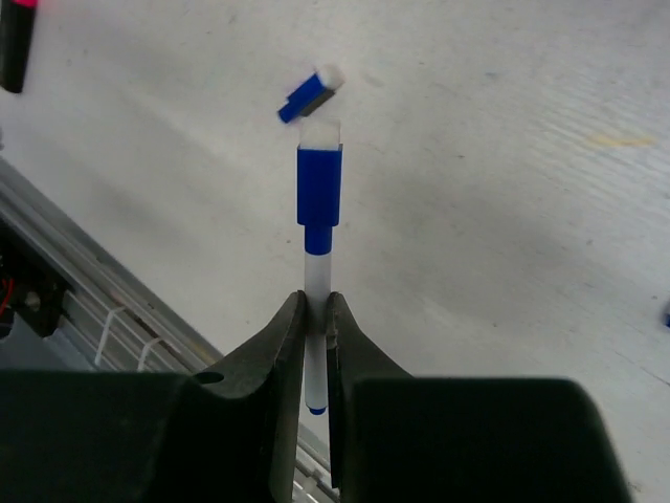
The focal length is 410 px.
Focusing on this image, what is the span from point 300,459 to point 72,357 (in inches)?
9.98

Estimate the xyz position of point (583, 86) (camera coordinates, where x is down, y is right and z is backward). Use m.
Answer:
(-0.074, 0.107, -0.175)

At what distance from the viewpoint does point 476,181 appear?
7.92 inches

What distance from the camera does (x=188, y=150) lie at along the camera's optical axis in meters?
0.28

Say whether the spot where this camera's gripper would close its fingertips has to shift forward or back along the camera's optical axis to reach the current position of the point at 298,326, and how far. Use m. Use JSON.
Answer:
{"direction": "back", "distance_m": 0.027}

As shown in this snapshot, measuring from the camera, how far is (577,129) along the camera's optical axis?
0.18 meters

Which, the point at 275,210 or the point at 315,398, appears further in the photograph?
the point at 275,210

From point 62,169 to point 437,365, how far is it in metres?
0.34

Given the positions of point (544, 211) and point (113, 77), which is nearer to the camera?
point (544, 211)

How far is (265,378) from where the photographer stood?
0.07 metres

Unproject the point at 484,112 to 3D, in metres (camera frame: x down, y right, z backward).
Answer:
(-0.069, 0.071, -0.195)

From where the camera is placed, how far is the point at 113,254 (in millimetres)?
335

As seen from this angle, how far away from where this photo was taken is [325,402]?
0.15m

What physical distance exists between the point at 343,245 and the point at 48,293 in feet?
1.01

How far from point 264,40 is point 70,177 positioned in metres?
0.22

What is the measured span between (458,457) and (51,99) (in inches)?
16.62

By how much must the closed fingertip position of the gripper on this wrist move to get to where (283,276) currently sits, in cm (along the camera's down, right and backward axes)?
(-0.5, -2.7, -11.3)

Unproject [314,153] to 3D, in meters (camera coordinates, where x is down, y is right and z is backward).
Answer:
(-0.029, -0.006, -0.114)

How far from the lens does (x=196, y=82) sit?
269 mm

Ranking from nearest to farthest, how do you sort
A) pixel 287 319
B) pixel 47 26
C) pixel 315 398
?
pixel 287 319
pixel 315 398
pixel 47 26

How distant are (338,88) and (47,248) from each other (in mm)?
329

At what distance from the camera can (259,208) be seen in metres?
0.26

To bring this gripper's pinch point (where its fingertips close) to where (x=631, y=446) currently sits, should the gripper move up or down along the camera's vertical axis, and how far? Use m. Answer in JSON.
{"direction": "down", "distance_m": 0.072}

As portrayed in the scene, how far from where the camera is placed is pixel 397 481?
0.03m

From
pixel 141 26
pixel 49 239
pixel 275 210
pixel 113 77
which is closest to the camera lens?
pixel 275 210

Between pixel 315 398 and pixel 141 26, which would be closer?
pixel 315 398

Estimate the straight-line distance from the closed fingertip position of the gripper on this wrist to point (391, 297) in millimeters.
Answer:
91
